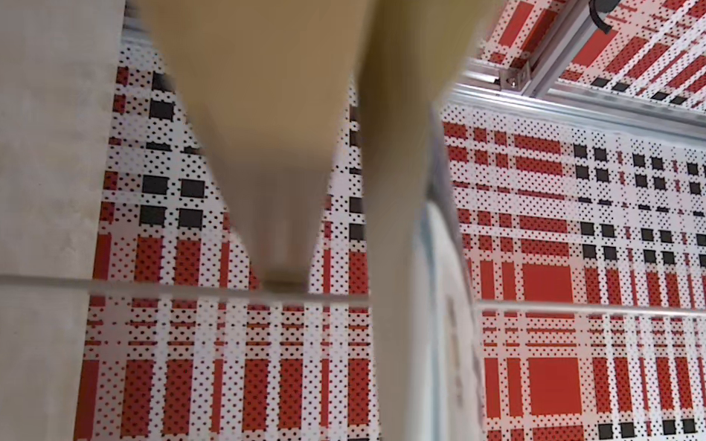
Query: Camera-to-spot at x=678, y=343 range? Use a full sentence.
Result: The distance from the camera to the spot at x=678, y=343 is 59.5 centimeters.
Query: Camera distance of the spot at x=96, y=370? Tell me briefly.
Result: The depth of the spot at x=96, y=370 is 52.2 centimeters.
Query: When you look at this picture and think about how far things are from the camera, which would you say is nearer, the spot at x=527, y=291 or the spot at x=92, y=224? Use a full sentence.
Result: From the camera's viewpoint, the closer of the spot at x=527, y=291 and the spot at x=92, y=224 is the spot at x=92, y=224.
